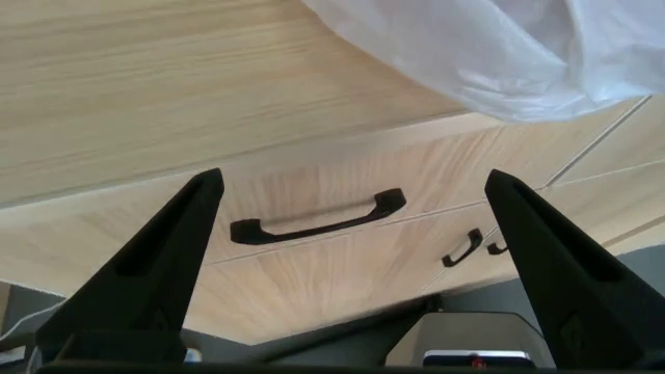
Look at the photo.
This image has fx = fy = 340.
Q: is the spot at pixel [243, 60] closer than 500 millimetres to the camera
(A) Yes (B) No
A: (A) Yes
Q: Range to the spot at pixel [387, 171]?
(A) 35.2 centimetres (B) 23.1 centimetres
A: (B) 23.1 centimetres
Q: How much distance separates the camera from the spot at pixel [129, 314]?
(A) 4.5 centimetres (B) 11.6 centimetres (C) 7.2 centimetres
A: (C) 7.2 centimetres
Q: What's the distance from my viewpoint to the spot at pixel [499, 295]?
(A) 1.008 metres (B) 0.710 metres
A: (A) 1.008 metres
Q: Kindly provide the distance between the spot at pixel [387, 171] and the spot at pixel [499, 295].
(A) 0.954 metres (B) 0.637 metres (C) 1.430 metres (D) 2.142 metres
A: (A) 0.954 metres
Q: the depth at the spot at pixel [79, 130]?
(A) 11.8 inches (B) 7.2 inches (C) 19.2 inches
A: (B) 7.2 inches
